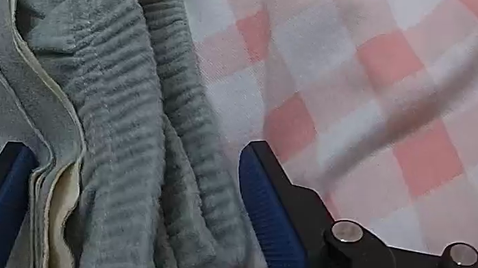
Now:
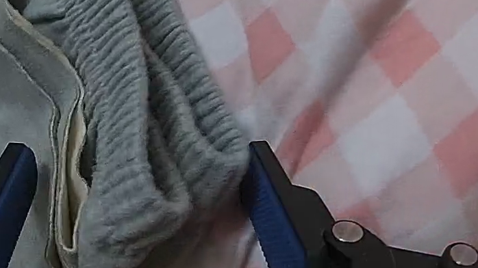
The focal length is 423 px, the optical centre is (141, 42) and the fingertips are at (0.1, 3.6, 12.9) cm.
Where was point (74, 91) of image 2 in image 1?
[75, 147]
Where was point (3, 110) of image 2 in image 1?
out of view
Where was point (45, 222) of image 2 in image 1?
out of view
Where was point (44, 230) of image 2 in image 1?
out of view
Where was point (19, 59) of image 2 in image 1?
[19, 96]
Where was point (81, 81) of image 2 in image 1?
[84, 134]
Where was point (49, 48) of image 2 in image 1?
[54, 91]
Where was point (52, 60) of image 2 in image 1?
[57, 108]
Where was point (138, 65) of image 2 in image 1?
[157, 143]
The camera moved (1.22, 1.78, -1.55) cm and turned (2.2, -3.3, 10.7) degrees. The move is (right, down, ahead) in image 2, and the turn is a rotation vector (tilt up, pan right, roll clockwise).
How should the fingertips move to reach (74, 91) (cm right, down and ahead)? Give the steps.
Match in image 1: (75, 147)
Lens distortion: small
Corrected for the turn = (75, 147) rotated by (-2.2, 3.3, -10.7) degrees = (121, 172)
Parallax in y = 172 - 91 = 81 px
Pixels from centre = 172 - 42 = 130 px
Depth = (focal length · move down - pixels from centre · move ahead) / parallax = (423 · 1.78 - 130 · (-1.55)) / 81 = (752.94 - (-201.5)) / 81 = 954.44 / 81 = 11.8 cm
Right of the camera = (x - centre x) · depth / focal length = (74 - 141) · 11.8 / 423 = -1.9 cm
Down from the camera = (y - centre y) · depth / focal length = (91 - 42) · 11.8 / 423 = 1.4 cm
Offset = (right, down, depth) - fingertips = (-1.9, 1.4, 11.8) - (0.1, 3.6, 12.9) = (-2.0, -2.2, -1.1) cm
If I closed now, would that point be between the fingertips? no
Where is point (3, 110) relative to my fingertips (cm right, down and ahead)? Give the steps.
Match in image 1: out of view, so can't triangulate
Estimated depth ≈ 14.1 cm
Right of the camera ≈ -4.8 cm
Down from the camera ≈ 2.4 cm
Offset = (right, down, depth) - fingertips = (-4.8, 2.4, 14.1) - (0.1, 3.6, 12.9) = (-4.9, -1.2, 1.2) cm
If I closed now, would that point be between the fingertips? maybe
